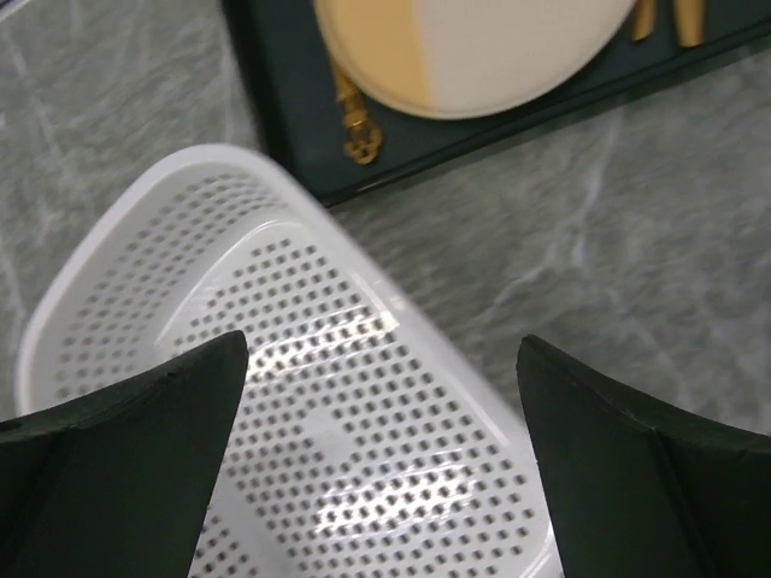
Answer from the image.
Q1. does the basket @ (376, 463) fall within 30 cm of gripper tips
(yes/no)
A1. yes

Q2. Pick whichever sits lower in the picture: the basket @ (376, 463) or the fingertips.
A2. the basket @ (376, 463)

